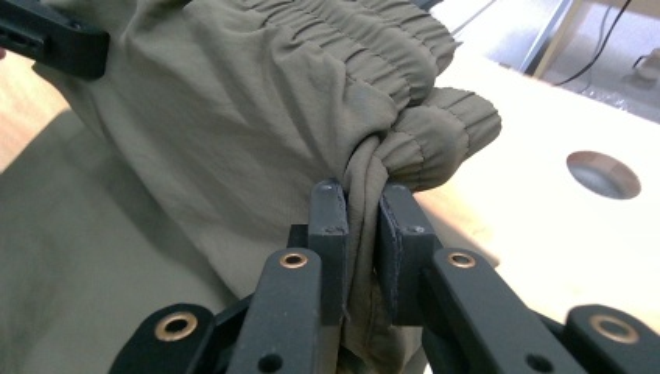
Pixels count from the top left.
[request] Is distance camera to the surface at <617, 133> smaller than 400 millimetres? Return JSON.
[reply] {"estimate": true}
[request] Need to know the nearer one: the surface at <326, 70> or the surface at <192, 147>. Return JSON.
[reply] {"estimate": "surface at <326, 70>"}
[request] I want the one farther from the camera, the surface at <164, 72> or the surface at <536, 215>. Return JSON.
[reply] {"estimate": "surface at <536, 215>"}
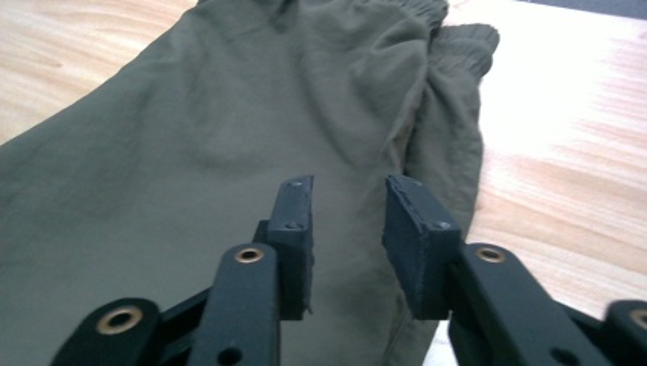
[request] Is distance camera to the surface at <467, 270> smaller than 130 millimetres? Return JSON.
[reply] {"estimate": true}
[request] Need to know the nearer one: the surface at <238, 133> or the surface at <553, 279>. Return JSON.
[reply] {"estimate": "surface at <553, 279>"}
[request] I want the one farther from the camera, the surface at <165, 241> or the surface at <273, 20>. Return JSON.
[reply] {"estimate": "surface at <273, 20>"}
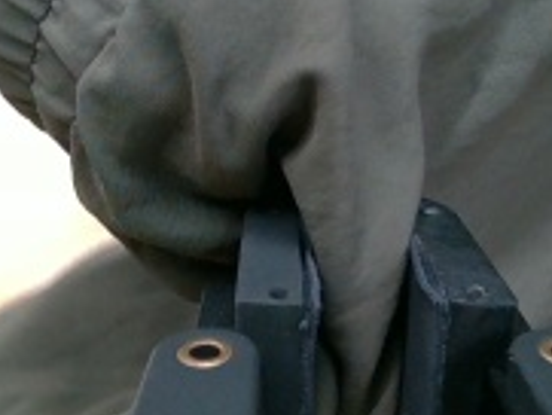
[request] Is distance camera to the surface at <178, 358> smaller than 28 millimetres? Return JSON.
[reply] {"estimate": false}
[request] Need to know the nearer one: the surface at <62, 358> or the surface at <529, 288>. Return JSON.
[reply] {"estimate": "surface at <529, 288>"}
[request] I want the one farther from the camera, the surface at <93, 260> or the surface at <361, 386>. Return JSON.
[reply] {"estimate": "surface at <93, 260>"}
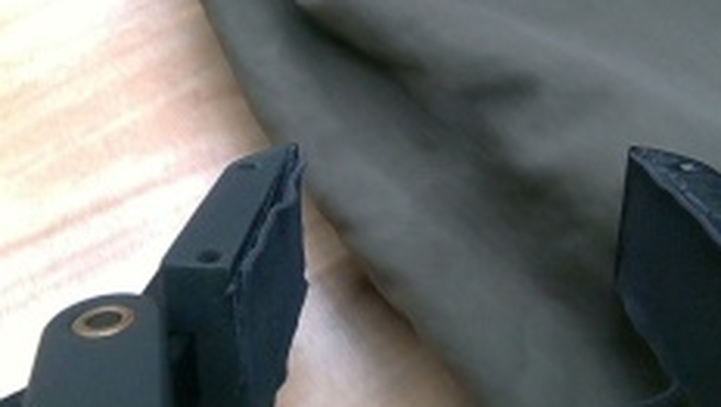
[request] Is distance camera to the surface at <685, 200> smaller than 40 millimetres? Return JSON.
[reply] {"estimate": false}
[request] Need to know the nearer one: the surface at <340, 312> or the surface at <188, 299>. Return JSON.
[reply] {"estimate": "surface at <188, 299>"}
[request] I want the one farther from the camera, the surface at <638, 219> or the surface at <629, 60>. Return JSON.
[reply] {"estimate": "surface at <629, 60>"}
